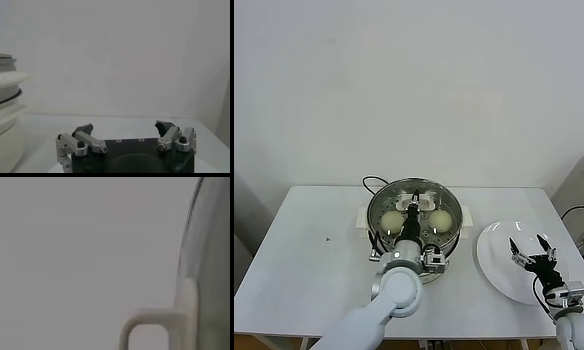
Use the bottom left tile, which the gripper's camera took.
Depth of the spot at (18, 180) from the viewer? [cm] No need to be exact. Approximately 50 centimeters.
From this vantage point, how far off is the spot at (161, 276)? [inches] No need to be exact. Roughly 20 inches.
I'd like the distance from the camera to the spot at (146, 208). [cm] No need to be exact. The spot at (146, 208) sits about 51 centimeters away.
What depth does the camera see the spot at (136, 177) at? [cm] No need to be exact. 52 centimeters from the camera.
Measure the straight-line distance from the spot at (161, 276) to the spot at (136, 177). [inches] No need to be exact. Best guess: 6 inches.
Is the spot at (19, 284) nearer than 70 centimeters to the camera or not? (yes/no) Yes
